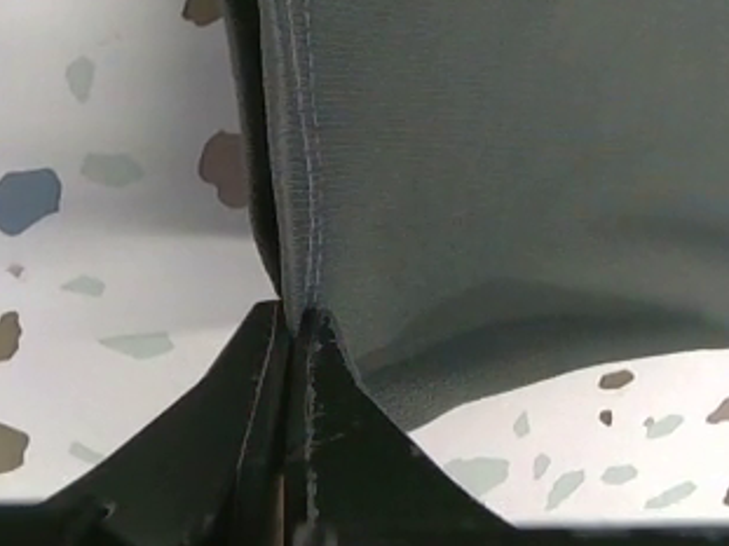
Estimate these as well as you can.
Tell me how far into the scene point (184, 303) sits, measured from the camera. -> Its depth is about 193 mm.
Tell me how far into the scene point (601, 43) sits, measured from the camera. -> Its depth is about 184 mm.
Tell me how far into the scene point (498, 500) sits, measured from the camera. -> Its depth is about 255 mm.
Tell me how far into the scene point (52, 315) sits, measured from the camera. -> Its depth is about 185 mm.
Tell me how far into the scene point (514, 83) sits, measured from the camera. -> Its depth is about 181 mm.
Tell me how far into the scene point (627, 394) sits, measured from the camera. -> Its depth is about 249 mm.
